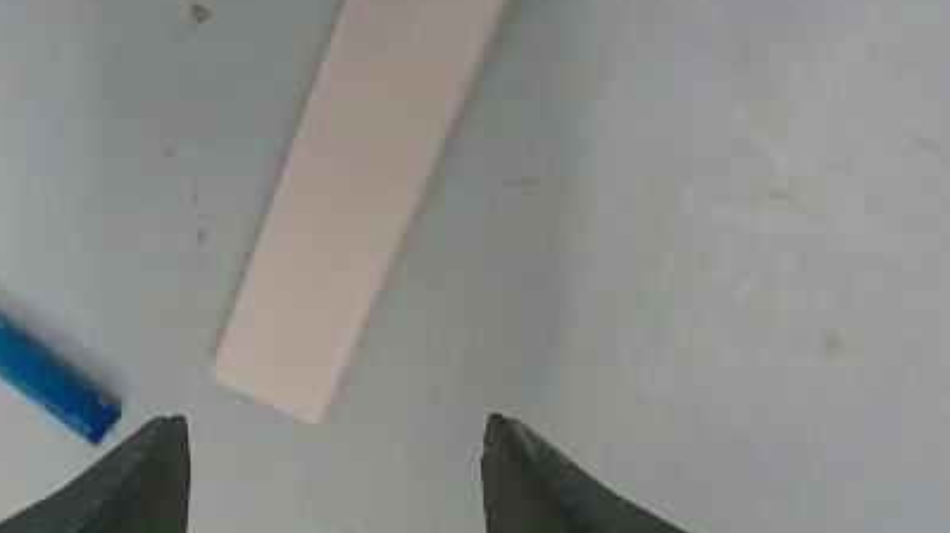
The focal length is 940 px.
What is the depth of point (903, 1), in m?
0.162
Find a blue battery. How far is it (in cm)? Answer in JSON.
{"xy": [39, 377], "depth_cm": 22.5}
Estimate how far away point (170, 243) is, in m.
0.212
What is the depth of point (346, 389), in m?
0.215
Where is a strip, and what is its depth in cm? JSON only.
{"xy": [415, 70], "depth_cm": 18.5}
